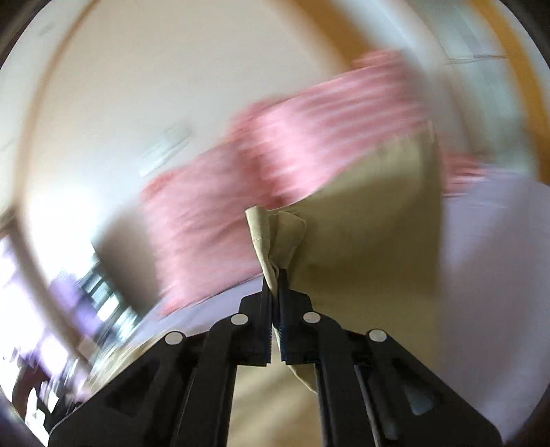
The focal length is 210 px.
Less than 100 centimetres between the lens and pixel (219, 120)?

Yep

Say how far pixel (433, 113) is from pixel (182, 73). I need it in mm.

Approximately 817 millimetres

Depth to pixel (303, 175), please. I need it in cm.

Approximately 40.8 centimetres

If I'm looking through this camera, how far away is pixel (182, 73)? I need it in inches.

Approximately 20.3 inches

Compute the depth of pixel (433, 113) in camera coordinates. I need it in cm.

Approximately 43.7 centimetres

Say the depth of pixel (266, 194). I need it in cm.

Approximately 55.6 centimetres

